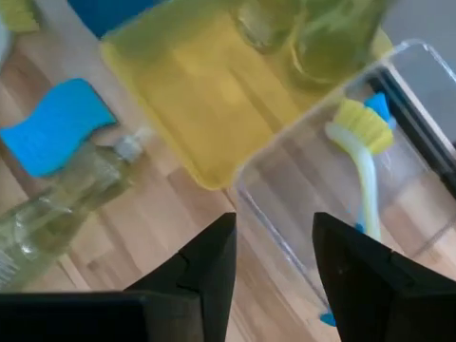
To get my fingers lined up with the yellow-green brush located at [365, 161], which way and how far do I move sideways?

Probably 0.097 metres to the right.

What is the remaining forward travel for the fingers to reach the yellow-green brush located at [365, 161]?

Something like 0.176 metres.

